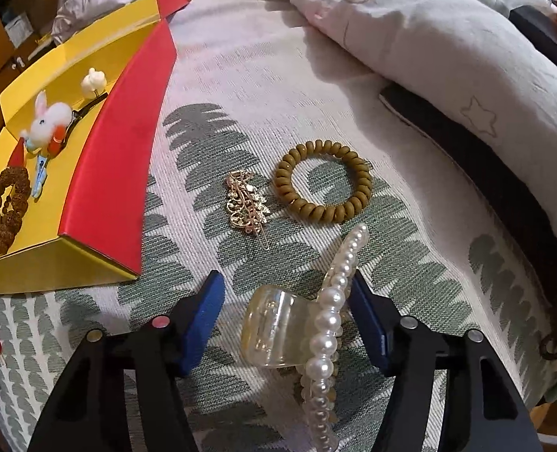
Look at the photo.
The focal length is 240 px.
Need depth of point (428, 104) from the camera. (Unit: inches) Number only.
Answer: 6.6
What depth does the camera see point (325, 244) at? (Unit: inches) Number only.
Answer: 4.9
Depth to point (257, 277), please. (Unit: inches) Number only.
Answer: 4.7
